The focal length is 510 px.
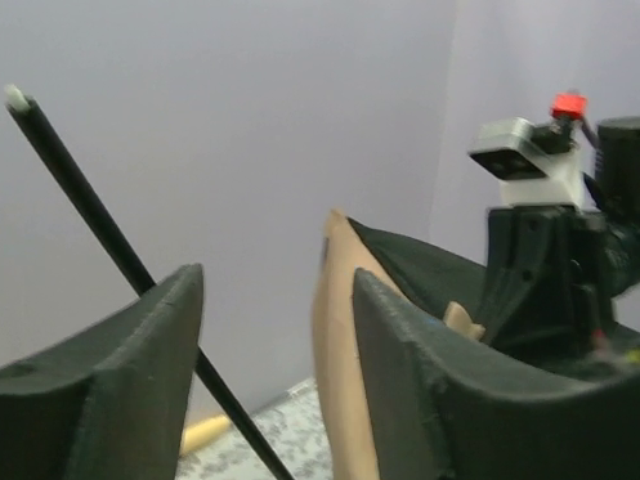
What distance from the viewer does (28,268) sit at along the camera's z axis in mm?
571

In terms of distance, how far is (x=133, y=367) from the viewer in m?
0.08

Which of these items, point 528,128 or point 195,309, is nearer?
point 195,309

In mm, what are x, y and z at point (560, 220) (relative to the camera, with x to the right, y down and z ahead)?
(148, -12, 321)

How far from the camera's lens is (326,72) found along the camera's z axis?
2.608ft

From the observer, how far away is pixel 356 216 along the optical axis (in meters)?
0.94

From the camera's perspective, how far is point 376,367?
111 mm

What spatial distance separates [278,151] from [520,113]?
42.6cm

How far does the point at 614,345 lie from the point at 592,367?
0.02 meters

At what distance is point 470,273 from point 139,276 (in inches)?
15.21

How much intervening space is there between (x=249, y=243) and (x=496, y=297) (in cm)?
51.0

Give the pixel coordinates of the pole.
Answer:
(88, 194)

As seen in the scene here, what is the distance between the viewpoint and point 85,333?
0.298 feet

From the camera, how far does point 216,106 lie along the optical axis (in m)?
0.68

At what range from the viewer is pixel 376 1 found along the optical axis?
82.1 centimetres

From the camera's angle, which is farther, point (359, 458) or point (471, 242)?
point (471, 242)

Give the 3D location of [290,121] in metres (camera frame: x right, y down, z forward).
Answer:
(-0.046, -0.184, 0.776)

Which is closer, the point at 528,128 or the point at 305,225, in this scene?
the point at 528,128
